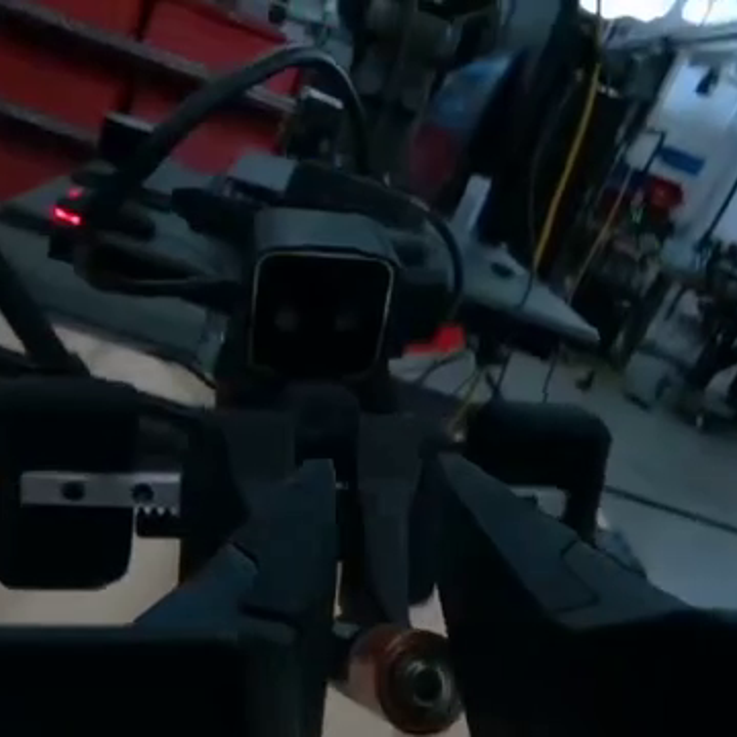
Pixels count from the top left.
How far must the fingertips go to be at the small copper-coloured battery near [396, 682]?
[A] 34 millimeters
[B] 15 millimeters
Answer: A
